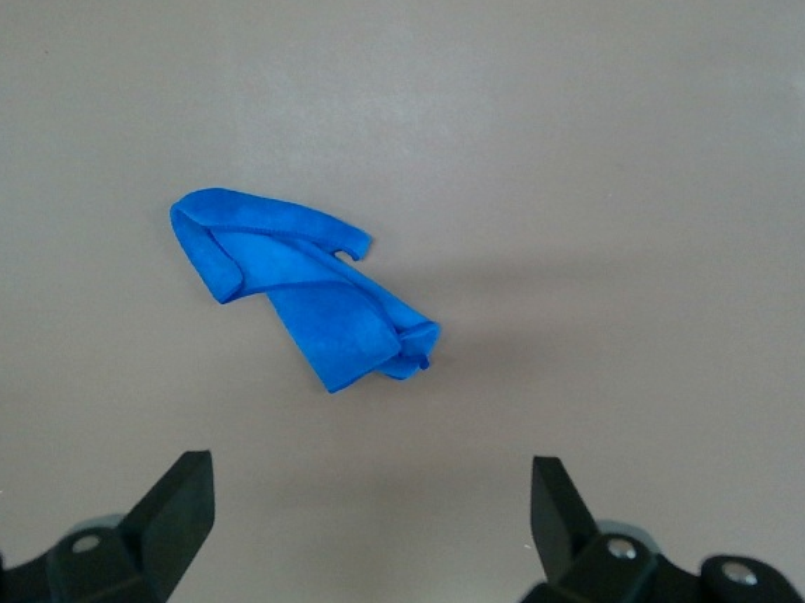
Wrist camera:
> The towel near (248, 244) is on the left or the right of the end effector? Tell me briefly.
Left, that's it.
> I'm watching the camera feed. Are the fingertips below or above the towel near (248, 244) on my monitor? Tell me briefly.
In the image, the fingertips are below the towel near (248, 244).
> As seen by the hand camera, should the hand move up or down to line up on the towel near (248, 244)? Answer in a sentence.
The answer is up.
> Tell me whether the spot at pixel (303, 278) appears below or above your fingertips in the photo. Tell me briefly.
In the photo, the spot at pixel (303, 278) is above the fingertips.
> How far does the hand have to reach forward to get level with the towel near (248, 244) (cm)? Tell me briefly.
About 35.9 cm, forward only.
